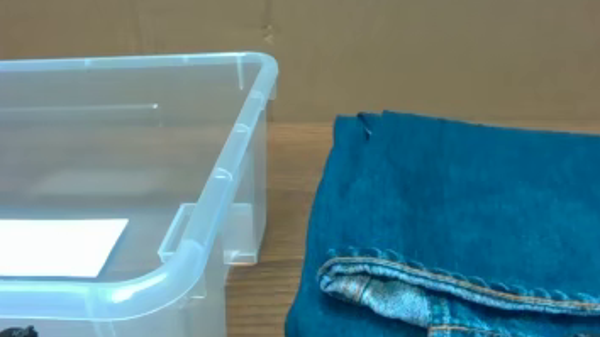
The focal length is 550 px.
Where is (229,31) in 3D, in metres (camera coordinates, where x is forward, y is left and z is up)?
(0.608, 0.078, 0.152)

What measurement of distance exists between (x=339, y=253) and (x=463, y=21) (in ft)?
1.18

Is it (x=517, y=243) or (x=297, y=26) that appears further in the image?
(x=297, y=26)

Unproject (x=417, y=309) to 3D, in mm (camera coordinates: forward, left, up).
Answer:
(299, -64, -76)

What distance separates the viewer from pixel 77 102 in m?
0.44

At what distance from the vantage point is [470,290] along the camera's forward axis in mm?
300

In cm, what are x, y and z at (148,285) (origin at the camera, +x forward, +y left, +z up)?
(19.4, 5.3, -4.1)

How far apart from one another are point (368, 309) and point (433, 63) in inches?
14.36

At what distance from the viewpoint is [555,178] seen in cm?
39.8

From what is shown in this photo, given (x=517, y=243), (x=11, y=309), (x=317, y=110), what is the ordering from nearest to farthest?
(x=11, y=309), (x=517, y=243), (x=317, y=110)

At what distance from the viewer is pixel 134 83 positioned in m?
0.43

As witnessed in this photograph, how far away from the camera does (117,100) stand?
43.8cm

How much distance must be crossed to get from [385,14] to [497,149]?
8.51 inches

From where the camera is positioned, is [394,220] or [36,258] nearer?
[394,220]

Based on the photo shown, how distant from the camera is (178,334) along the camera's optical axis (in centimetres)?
21.6

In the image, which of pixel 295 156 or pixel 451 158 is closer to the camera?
pixel 451 158

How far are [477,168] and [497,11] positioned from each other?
9.31 inches

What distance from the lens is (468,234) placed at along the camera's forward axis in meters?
0.34

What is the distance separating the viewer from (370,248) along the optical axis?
32.1 cm

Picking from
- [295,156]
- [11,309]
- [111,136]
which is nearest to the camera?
[11,309]

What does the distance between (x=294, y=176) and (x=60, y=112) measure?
21.2 cm

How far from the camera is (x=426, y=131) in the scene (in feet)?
1.49

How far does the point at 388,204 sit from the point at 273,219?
131 millimetres
